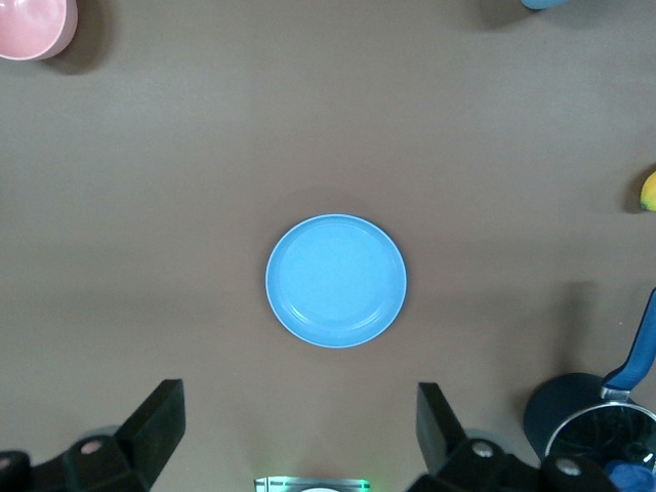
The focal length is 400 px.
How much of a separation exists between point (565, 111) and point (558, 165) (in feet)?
0.23

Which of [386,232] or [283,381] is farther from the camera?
[283,381]

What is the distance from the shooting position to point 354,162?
545mm

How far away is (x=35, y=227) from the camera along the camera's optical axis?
581 millimetres

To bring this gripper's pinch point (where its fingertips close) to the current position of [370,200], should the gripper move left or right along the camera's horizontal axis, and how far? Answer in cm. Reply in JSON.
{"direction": "right", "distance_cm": 6.7}

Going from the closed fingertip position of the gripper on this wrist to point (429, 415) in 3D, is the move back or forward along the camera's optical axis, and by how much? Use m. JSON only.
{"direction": "back", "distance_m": 0.036}

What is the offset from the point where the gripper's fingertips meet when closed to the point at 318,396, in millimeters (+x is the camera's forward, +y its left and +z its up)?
(473, 9, -179)

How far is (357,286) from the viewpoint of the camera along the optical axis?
1.913ft

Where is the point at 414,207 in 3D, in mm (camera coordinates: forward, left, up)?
(557, -118, 56)

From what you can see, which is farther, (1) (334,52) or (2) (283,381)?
(2) (283,381)

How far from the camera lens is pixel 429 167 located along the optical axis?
0.54 metres

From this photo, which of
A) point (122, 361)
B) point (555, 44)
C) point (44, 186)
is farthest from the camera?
point (122, 361)

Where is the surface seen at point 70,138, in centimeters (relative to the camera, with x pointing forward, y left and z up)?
(54.8, 36.3, 15.2)

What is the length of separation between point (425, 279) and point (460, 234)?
0.08m

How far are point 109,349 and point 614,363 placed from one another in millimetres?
792

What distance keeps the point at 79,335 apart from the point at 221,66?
1.536 ft

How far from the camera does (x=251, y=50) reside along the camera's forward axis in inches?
20.22

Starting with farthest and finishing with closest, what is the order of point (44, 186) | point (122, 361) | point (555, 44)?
point (122, 361)
point (44, 186)
point (555, 44)

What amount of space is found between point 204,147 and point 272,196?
4.49 inches

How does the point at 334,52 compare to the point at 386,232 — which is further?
the point at 386,232

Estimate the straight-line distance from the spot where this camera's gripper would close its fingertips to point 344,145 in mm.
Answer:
426

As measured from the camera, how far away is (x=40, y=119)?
0.54 metres

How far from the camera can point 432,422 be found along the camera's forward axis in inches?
4.92

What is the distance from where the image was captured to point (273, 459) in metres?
0.67

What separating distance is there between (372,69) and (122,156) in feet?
1.19

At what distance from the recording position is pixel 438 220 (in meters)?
0.56

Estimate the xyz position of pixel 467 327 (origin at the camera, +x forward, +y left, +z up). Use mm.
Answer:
(599, -208, -121)
